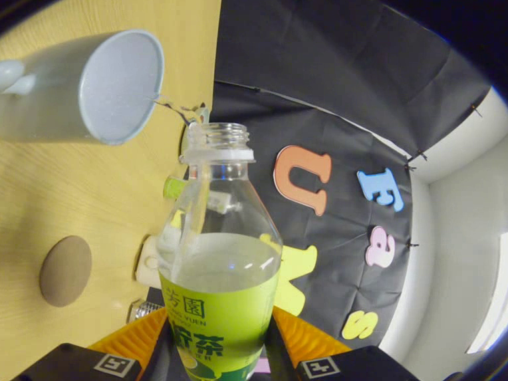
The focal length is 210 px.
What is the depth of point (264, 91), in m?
0.908
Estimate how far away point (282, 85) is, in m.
0.840
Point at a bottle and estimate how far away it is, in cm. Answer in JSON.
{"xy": [219, 246], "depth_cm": 8.8}
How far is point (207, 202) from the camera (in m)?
0.092
